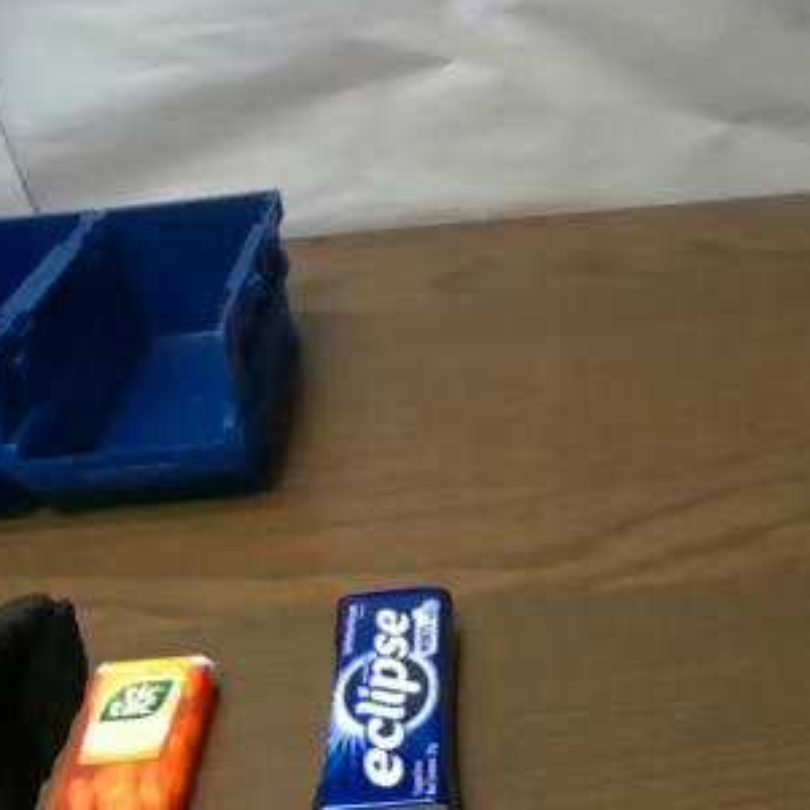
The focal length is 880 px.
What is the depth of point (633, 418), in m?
0.409
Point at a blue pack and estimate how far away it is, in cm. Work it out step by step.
Pixel: (391, 698)
Edge pixels: (332, 698), (453, 698)
Span in pixels = 453 − 332 = 121 px
True span ≈ 3.6 cm
Depth = focal length × true span ÷ span in pixels = 880 × 3.6 ÷ 121 = 26.2 cm
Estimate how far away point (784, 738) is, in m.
0.267
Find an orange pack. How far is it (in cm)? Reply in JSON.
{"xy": [135, 746], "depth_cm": 25.9}
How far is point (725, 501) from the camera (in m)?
0.357
